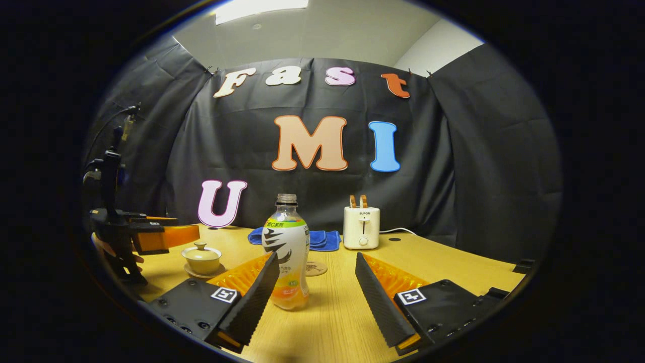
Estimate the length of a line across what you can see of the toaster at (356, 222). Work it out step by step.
Physical size ≈ 12.5 cm
Endpoints: (343, 222), (379, 223)
Size in the image = √((379 - 343)² + (223 - 222)²) = 36 px
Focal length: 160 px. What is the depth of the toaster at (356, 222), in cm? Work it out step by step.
Depth = focal length × physical size / size in the image = 160 × 12.5 / 36 = 55.6 cm
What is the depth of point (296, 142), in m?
0.78
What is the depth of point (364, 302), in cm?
19.8
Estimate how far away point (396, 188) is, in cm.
73.8
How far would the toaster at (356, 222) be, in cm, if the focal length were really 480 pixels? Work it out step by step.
Depth = focal length × physical size / size in the image = 480 × 12.5 / 36 = 166.7 cm
